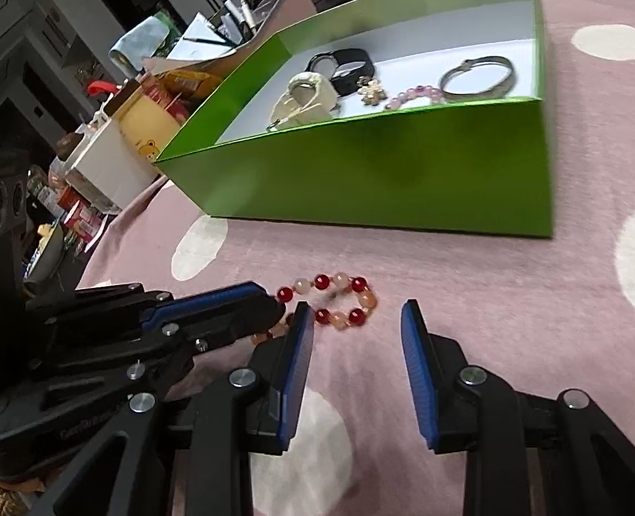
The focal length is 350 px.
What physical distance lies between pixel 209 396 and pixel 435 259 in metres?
0.121

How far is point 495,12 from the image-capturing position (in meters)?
0.199

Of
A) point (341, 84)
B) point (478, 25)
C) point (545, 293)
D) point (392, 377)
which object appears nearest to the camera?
point (545, 293)

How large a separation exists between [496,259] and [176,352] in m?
0.138

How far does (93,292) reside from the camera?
15.0 cm

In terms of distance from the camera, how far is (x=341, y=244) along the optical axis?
19.9 centimetres

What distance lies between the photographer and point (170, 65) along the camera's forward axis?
0.423 m

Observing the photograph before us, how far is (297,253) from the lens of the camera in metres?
0.215

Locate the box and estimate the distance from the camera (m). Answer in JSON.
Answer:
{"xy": [393, 161], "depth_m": 0.134}

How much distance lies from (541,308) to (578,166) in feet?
0.266

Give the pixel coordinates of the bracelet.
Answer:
(342, 299)

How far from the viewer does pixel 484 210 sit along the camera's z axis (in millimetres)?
135

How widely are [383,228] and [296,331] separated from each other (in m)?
0.099

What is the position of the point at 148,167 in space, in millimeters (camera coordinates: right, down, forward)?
(-263, -130, 475)

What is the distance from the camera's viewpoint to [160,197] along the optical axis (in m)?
0.416

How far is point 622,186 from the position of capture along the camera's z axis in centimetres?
11.5

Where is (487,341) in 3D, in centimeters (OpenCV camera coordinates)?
(6.7, 3.5, 12.5)

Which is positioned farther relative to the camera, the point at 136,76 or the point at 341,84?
the point at 136,76

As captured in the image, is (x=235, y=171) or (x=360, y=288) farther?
(x=235, y=171)
